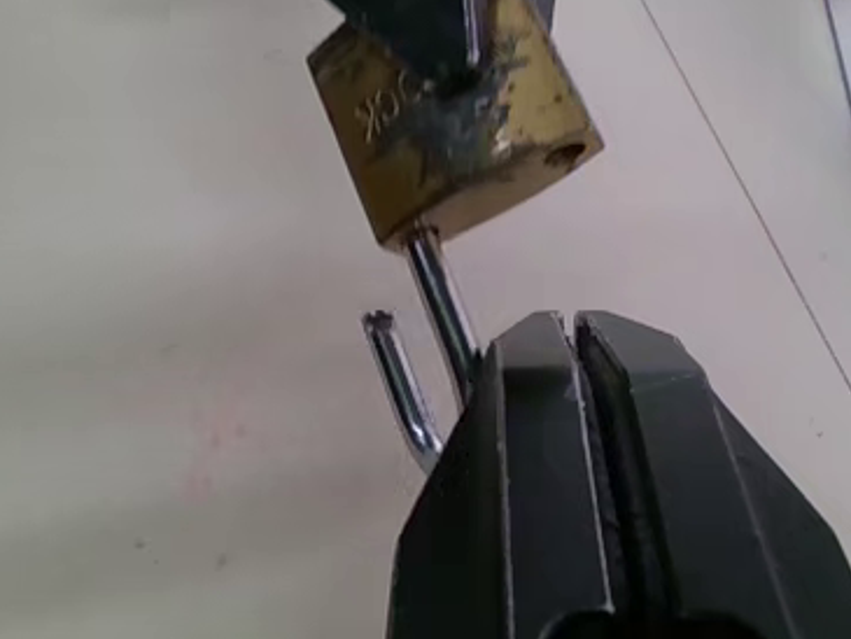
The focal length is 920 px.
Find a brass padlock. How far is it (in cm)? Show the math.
Position in the image: (434, 159)
Endpoints: (345, 158), (555, 53)
Apparent span = sqrt((555 - 345)^2 + (158 - 53)^2) = 235 px
Real span ≈ 2.6 cm
Depth = focal length * real span / apparent span = 920 * 2.6 / 235 = 10.2 cm
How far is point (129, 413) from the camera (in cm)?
16.5
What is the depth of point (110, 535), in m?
0.152
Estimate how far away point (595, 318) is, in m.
0.095
